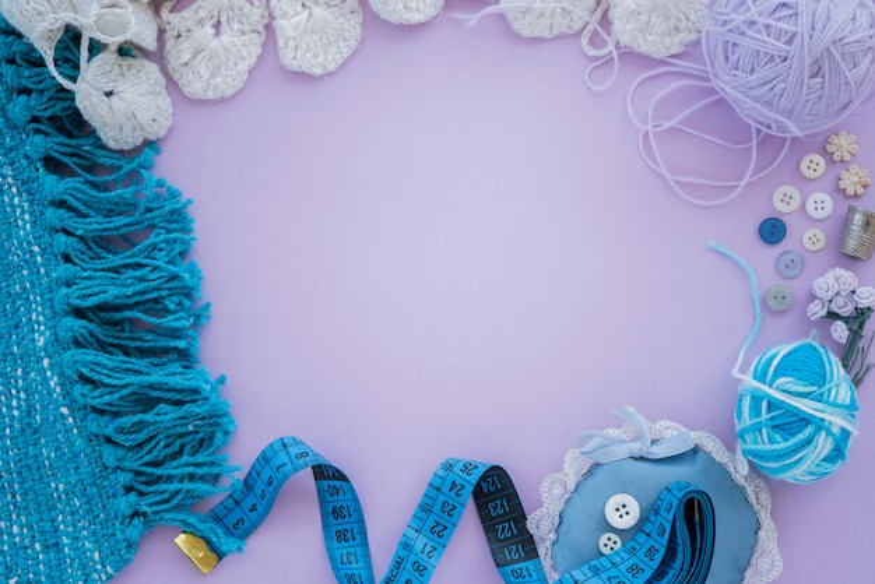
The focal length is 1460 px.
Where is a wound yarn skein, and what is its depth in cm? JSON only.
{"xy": [793, 404], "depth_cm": 63.7}
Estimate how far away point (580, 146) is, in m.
0.70
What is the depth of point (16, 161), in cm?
69.2
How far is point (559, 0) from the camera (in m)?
0.70
